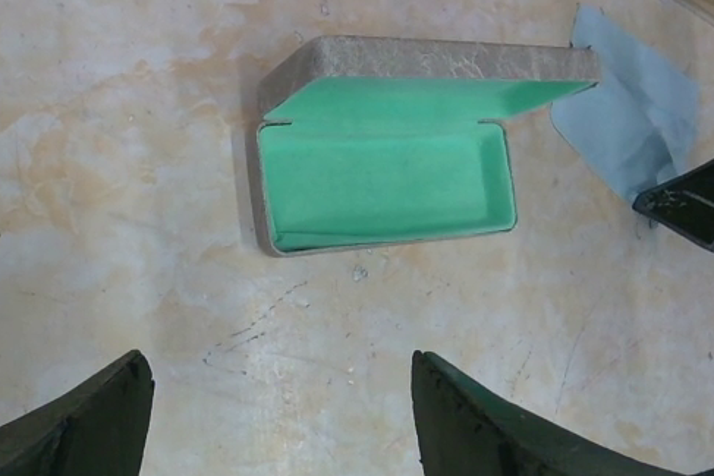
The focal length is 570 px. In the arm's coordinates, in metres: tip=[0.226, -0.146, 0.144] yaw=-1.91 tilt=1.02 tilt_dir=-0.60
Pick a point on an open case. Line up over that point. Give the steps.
Open case: at (389, 183)
Where the gripper would land: (176, 359)
Error right in the image ≈ 0.117 m
Error up in the image ≈ 0.096 m
Image right, in the arm's axes = (cos(yaw), sin(yaw)) = (cos(-1.91), sin(-1.91)) = (-0.333, -0.943)
Image up, in the arm's axes = (-sin(yaw), cos(yaw)) = (0.943, -0.333)
Move = error right × image right + error up × image up = 0.117 × (-0.333, -0.943) + 0.096 × (0.943, -0.333) = (0.052, -0.142) m
Goal = tip + move = (0.226, -0.146) + (0.052, -0.142) = (0.278, -0.288) m
Length of the move = √(0.052² + (-0.142)²) = 0.151 m
Lined up before the move (within 0.02 m)? 0.151 ≥ 0.02, so no
